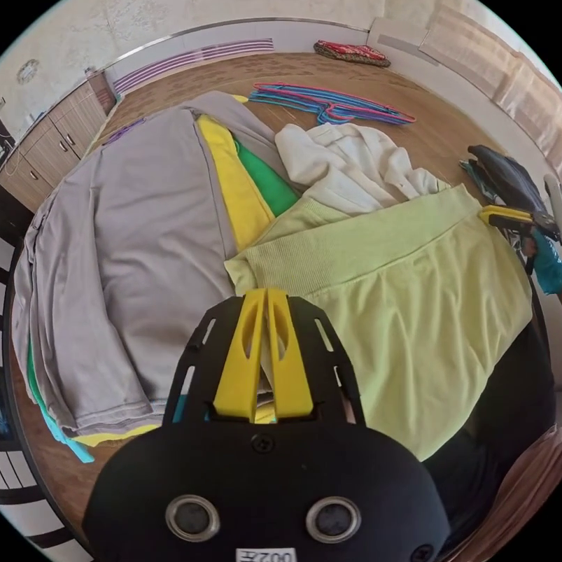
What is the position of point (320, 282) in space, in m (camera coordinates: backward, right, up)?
(-0.231, 0.047, -0.001)

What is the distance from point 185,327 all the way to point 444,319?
0.383 metres

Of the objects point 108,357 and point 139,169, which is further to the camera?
point 139,169

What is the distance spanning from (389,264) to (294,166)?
0.211 metres

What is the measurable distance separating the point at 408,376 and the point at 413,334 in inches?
2.30

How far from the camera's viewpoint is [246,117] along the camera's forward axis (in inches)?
12.38

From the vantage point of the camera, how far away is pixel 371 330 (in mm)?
217

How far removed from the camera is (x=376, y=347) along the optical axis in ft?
0.697

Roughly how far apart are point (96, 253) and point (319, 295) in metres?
0.355

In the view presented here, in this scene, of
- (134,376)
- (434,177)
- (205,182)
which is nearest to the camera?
(134,376)

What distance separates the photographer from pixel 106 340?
0.625 feet

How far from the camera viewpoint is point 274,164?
0.326m

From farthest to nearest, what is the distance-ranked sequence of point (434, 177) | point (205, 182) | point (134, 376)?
1. point (434, 177)
2. point (205, 182)
3. point (134, 376)

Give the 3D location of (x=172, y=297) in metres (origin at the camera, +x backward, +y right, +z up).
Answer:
(-0.236, -0.143, -0.020)

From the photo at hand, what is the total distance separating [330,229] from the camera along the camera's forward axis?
246mm

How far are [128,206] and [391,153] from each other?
55.2cm

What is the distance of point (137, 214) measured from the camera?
0.268 metres

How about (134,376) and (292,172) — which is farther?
(292,172)

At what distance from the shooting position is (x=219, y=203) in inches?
10.40

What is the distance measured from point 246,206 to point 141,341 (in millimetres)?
236

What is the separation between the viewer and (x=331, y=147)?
0.357 m

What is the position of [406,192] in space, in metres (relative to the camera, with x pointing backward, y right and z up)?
(-0.305, 0.233, 0.164)

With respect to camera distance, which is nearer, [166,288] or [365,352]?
[365,352]
